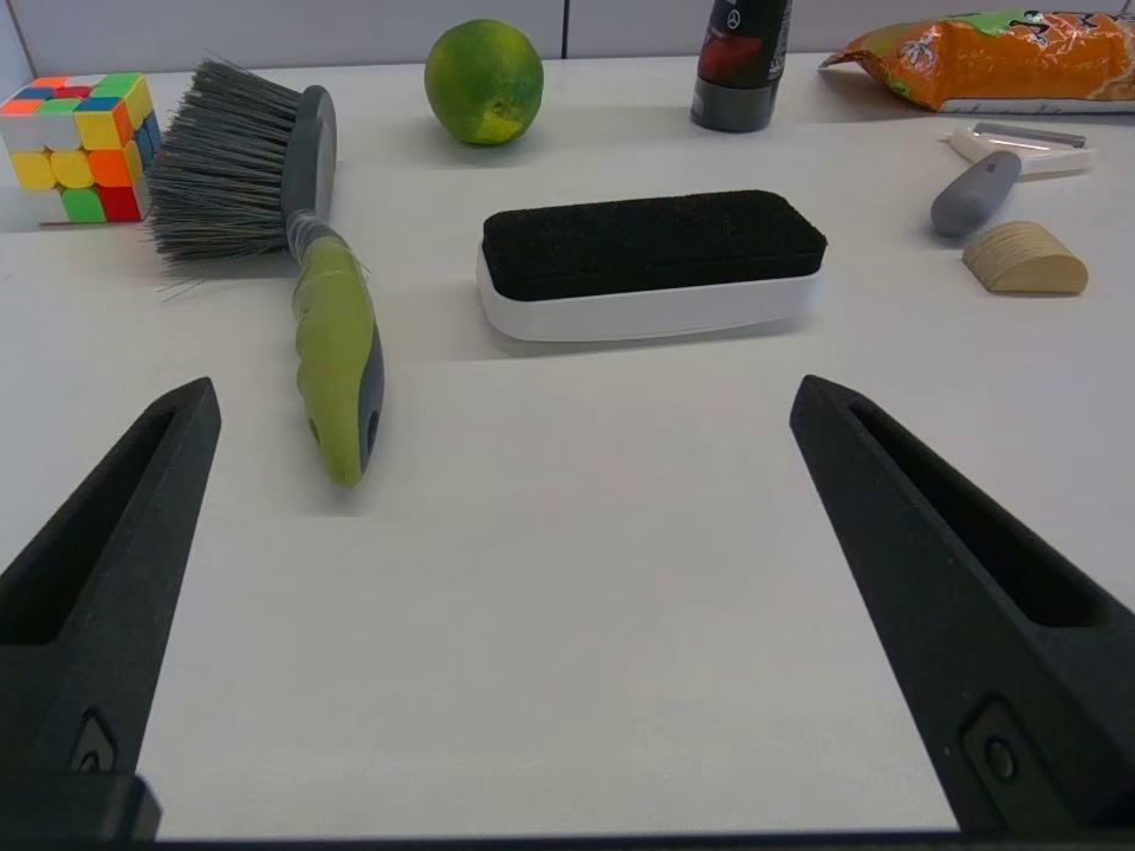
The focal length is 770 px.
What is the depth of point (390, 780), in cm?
17.1
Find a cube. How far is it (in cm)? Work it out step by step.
Position in the image: (82, 134)
Endpoints: (76, 75), (80, 222)
Size in pixels = sqrt((80 - 76)^2 + (222 - 75)^2) = 147 px
True size: about 7.2 cm
Distance from the camera = focal length * true size / size in pixels = 770 * 7.2 / 147 = 37.7 cm
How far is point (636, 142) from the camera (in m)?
0.448
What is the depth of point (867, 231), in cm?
35.7
